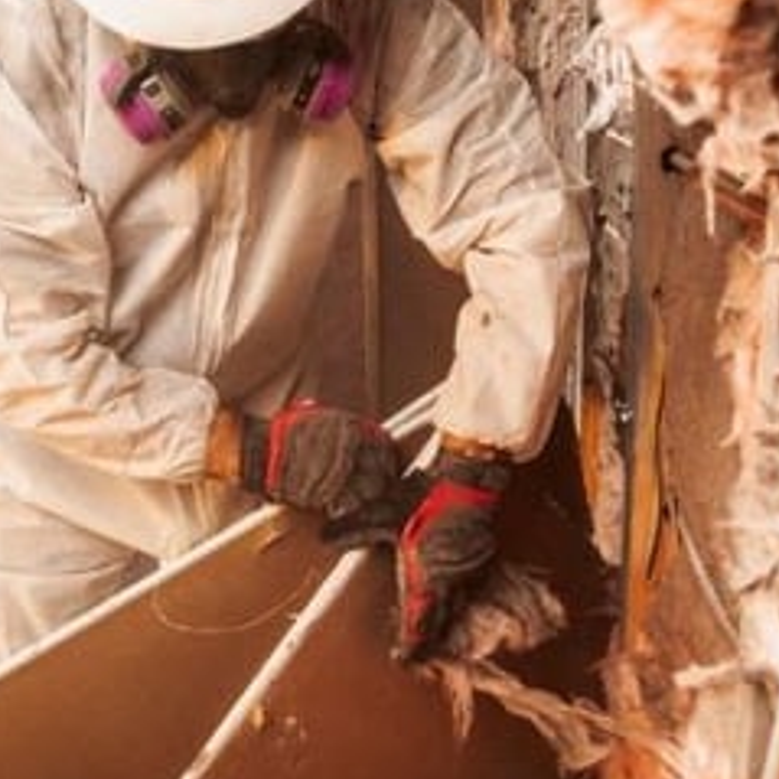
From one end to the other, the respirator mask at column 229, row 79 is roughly 0.22 metres.
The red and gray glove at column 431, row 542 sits 1.28 metres from the camera.
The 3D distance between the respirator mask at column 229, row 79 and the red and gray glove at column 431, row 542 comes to 0.43 metres.
